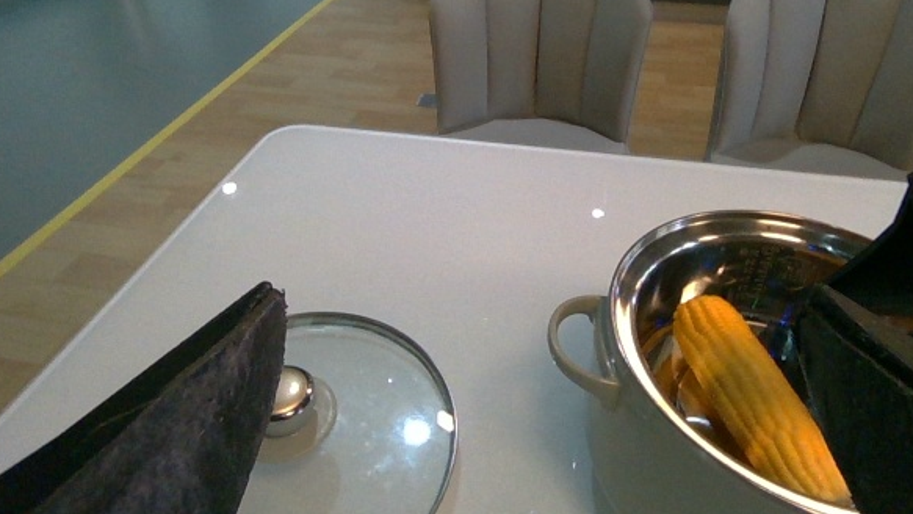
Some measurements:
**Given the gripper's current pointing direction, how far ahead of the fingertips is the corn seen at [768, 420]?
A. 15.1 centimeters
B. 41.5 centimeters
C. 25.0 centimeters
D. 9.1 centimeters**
A

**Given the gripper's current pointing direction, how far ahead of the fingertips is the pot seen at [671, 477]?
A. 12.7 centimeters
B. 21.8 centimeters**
A

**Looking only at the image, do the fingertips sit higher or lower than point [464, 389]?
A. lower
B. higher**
B

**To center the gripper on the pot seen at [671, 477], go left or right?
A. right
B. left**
A

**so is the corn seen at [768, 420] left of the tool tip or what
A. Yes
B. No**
B

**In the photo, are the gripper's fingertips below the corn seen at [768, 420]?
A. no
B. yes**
A

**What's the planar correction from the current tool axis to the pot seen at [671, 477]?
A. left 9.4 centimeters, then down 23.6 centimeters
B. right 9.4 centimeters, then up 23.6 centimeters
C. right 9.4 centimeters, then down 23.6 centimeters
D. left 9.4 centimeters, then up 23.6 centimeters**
C

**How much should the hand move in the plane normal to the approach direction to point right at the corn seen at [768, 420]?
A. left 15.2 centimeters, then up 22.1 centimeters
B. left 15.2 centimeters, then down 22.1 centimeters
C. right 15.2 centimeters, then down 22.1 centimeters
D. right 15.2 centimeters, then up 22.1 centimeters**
C

